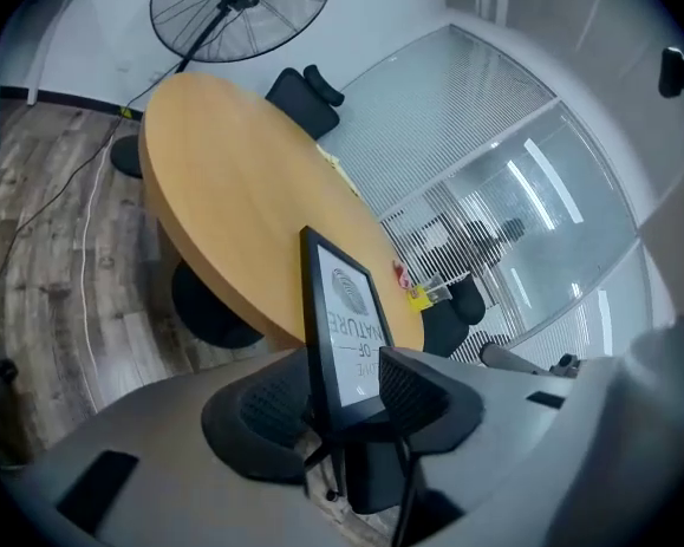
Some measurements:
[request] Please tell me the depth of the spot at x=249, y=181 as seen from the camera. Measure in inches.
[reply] 7.1 inches.
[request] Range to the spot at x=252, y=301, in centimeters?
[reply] 11.8 centimeters.
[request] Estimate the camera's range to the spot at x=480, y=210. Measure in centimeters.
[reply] 83.0 centimeters.
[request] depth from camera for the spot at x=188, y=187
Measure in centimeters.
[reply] 10.8 centimeters.
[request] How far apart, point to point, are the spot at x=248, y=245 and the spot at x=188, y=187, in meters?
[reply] 0.071 meters.
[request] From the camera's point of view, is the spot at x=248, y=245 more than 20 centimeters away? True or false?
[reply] False.
